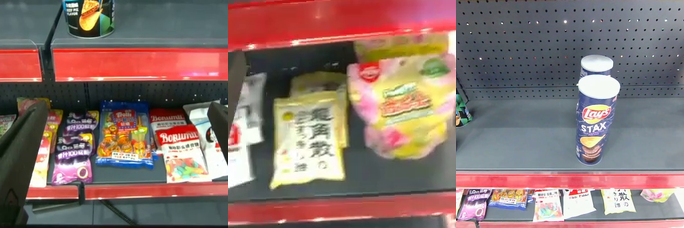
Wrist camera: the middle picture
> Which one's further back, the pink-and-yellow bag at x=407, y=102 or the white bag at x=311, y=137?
white bag
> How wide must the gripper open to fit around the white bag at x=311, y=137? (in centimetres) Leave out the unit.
12
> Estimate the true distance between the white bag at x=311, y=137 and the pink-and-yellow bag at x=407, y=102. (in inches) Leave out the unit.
8
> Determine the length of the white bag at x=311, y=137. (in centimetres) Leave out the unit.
17
